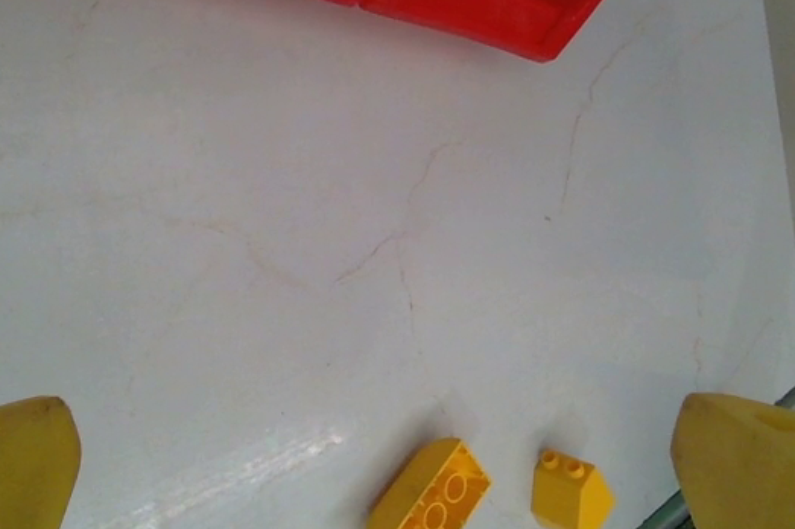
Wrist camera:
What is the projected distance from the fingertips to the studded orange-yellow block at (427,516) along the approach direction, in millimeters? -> 114 mm
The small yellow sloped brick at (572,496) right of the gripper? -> yes
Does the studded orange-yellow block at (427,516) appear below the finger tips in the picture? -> yes
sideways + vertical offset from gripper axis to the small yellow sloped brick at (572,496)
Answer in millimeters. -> right: 106 mm and down: 200 mm
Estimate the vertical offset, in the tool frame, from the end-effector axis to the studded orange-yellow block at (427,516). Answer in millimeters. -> down: 173 mm
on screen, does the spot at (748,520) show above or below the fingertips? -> below
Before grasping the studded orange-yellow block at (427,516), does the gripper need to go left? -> no
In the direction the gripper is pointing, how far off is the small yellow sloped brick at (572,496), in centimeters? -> 14.5 cm
